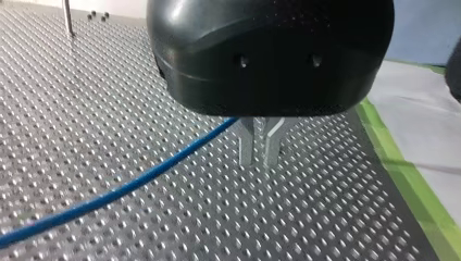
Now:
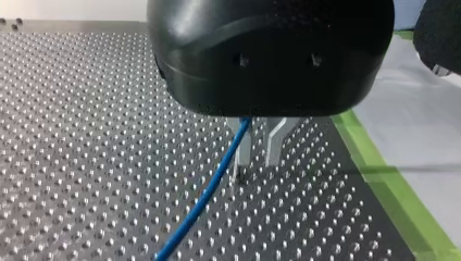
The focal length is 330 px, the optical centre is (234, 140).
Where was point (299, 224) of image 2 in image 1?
[323, 186]
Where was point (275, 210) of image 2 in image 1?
[304, 174]
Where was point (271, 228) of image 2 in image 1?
[300, 185]
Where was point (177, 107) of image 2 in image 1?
hidden
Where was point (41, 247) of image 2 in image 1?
[122, 165]
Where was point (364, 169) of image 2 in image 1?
[385, 160]
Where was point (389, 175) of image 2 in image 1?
[406, 168]
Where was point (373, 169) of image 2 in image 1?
[392, 161]
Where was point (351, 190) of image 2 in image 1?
[372, 173]
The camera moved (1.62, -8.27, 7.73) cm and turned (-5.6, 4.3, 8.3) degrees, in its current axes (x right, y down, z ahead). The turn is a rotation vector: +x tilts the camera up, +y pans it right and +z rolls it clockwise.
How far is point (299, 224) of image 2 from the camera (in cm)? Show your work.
In image 1: (323, 186)
Lens distortion: small
Corrected for the turn = (323, 186) rotated by (5.6, -4.3, -8.3) degrees = (300, 142)
Shift in y = 142 - 224 = -82 px
Pixels from centre = 142 - 140 = 2 px
Depth = (focal length * move down - pixels from centre * move ahead) / shift = (330 * (-8.27) - 2 * 7.73) / (-82) = (-2729.1 - 15.46) / (-82) = -2744.56 / (-82) = 33.5 cm
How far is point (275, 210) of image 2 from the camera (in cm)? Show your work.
In image 1: (304, 174)
Lens distortion: small
Corrected for the turn = (304, 174) rotated by (5.6, -4.3, -8.3) degrees = (280, 133)
Shift in y = 133 - 210 = -77 px
Pixels from centre = 133 - 140 = -7 px
Depth = (focal length * move down - pixels from centre * move ahead) / shift = (330 * (-8.27) - (-7) * 7.73) / (-77) = (-2729.1 - (-54.11)) / (-77) = -2674.99 / (-77) = 34.7 cm
